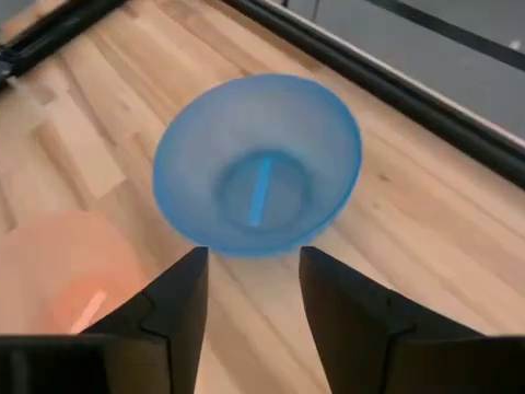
**Question:** How far must the end effector move forward until its tips are level with the blue bowl located at [255, 164]?
**Answer:** 10.1 inches.

